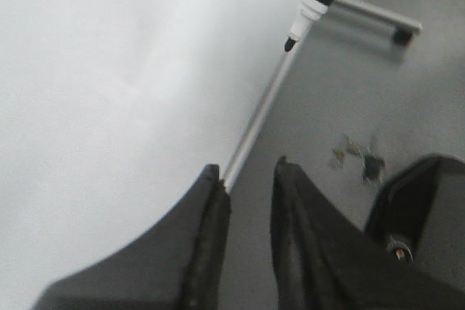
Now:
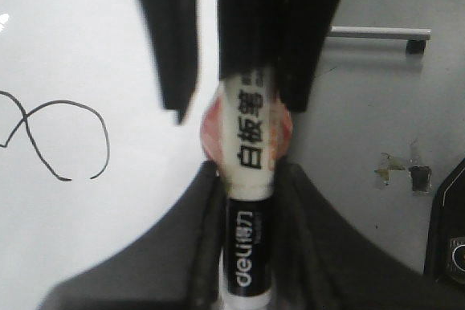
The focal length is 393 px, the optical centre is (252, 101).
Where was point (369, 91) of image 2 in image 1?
[347, 71]
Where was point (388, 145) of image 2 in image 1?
[351, 129]
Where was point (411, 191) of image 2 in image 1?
[361, 179]
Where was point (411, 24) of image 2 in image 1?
[404, 14]
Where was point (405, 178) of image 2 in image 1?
[359, 165]
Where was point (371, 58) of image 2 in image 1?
[357, 38]
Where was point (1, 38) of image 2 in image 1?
out of view
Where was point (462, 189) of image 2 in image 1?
[410, 189]
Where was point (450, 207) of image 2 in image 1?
[395, 203]
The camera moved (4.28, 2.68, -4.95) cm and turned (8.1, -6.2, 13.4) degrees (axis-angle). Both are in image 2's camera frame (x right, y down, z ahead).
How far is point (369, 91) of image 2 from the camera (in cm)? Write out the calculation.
Match in image 1: (347, 71)
Lens distortion: small
Without the rotation = (347, 71) rotated by (-8.1, 6.2, -13.4) degrees = (389, 99)
Disparity in x = 389 - 369 = 20 px
Pixels from centre = 389 - 252 = 137 px
Depth = (focal length * move right - pixels from centre * move ahead) / disparity = (393 * 4.28 - 137 * (-4.95)) / 20 = (1682.04 - (-678.15)) / 20 = 2360.19 / 20 = 118.0 cm
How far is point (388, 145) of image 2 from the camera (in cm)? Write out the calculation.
Match in image 1: (351, 129)
Lens distortion: small
Without the rotation = (351, 129) rotated by (-8.1, 6.2, -13.4) degrees = (410, 157)
Disparity in x = 410 - 388 = 22 px
Pixels from centre = 410 - 252 = 158 px
Depth = (focal length * move right - pixels from centre * move ahead) / disparity = (393 * 4.28 - 158 * (-4.95)) / 22 = (1682.04 - (-782.1)) / 22 = 2464.14 / 22 = 112.0 cm
